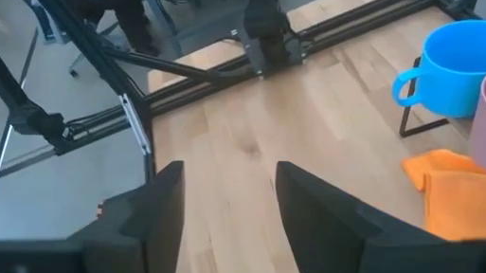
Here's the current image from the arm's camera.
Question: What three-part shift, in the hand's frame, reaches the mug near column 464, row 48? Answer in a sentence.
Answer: Along the gripper's own axes, the mug near column 464, row 48 is offset from the fingertips by 31.0 centimetres right, 1.6 centimetres up and 29.1 centimetres forward.

